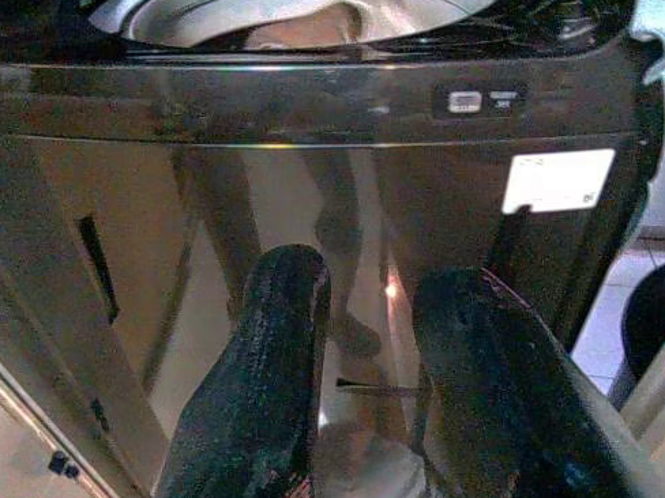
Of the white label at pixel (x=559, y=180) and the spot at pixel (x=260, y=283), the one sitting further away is the white label at pixel (x=559, y=180).
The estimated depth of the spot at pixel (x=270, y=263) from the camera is 0.094 m.
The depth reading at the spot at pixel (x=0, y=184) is 0.366 m.
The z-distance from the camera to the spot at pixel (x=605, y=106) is 0.287 m.
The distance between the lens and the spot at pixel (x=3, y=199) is 0.375 m.
